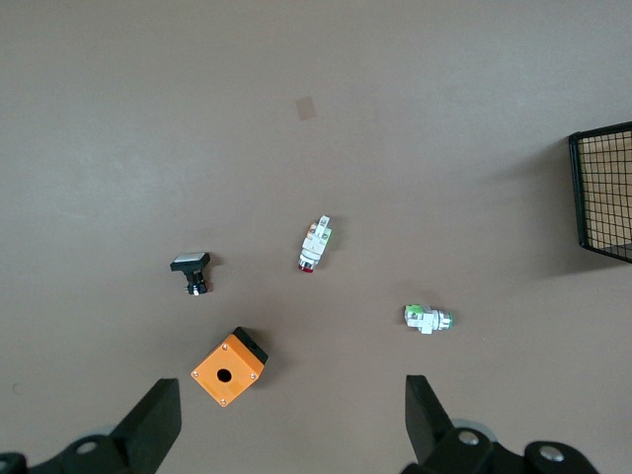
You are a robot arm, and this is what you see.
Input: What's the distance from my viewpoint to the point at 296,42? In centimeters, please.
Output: About 52.3 centimeters from the camera.
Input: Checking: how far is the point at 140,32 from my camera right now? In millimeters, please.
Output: The depth is 541 millimeters.
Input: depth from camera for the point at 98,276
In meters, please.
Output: I'd say 0.617 meters.
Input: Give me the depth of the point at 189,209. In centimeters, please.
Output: Roughly 58.1 centimeters from the viewpoint.
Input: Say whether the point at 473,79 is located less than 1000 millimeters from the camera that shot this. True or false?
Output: true
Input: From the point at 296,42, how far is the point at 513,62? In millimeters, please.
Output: My estimate is 291 millimeters.
